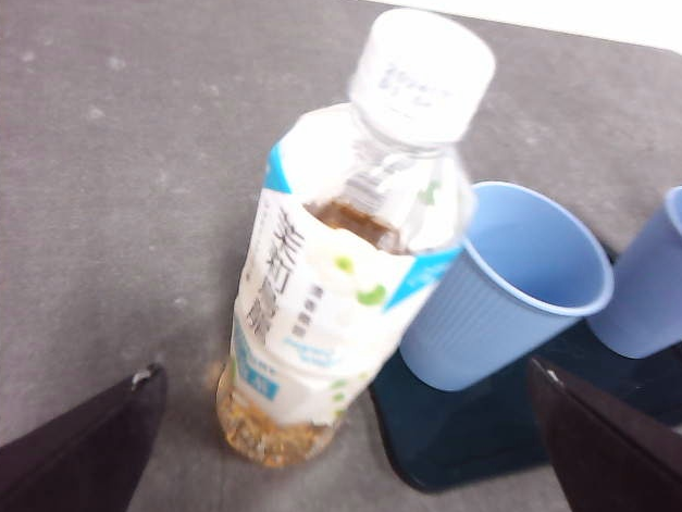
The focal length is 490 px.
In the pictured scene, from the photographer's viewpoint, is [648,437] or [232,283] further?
[232,283]

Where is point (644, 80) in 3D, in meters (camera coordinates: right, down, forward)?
(0.467, -0.270, 0.756)

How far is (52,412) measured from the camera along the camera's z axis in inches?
9.36

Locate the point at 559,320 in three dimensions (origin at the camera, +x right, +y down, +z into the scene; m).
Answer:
(0.100, 0.029, 0.225)

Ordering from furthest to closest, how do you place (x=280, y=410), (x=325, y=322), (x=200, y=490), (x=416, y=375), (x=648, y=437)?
(x=416, y=375)
(x=200, y=490)
(x=280, y=410)
(x=325, y=322)
(x=648, y=437)

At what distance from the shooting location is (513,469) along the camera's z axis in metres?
0.277

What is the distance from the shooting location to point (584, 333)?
0.366 metres

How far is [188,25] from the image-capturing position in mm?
490

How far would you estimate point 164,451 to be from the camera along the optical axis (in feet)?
0.788

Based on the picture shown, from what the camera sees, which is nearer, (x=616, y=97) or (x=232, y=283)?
(x=232, y=283)

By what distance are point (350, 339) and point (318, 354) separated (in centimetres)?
1.5

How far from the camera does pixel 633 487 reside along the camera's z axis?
8.1 centimetres

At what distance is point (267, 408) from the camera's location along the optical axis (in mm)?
201

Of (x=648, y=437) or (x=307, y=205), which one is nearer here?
(x=648, y=437)

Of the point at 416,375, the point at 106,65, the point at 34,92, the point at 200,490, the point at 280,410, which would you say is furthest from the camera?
the point at 106,65

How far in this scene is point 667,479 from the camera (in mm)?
73

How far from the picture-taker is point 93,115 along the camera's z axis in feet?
1.220

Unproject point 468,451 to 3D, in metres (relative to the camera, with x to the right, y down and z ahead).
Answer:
(0.071, 0.110, 0.277)

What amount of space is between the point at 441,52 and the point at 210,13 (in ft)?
1.571

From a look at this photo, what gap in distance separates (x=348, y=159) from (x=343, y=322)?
4.9cm

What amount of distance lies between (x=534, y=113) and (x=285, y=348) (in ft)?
1.714

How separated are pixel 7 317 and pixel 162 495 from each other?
0.407 ft

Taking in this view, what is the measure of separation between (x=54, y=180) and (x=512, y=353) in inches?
11.80
